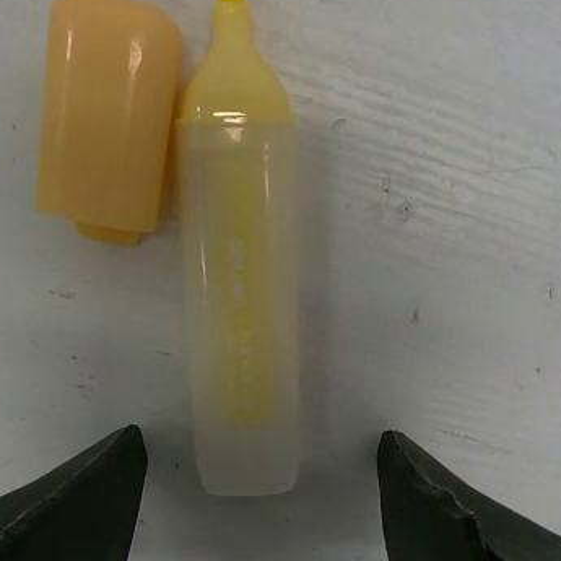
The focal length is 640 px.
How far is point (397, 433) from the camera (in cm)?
14.3
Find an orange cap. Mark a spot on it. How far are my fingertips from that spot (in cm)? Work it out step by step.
Where the fingertips would meet: at (259, 446), depth ≈ 14.9 cm
Orange cap: at (114, 47), depth ≈ 11.1 cm
Forward = object depth - fingertip depth = 11.1 - 14.9 = -3.8 cm
Right of the fingertips ≈ -2.4 cm
Down from the fingertips ≈ -7.4 cm
Straight-line distance = √(forward² + right² + down²) = √((-3.8)² + (-2.4)² + (-7.4)²) = 8.7 cm
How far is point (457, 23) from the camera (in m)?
0.12
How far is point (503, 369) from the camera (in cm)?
14.6
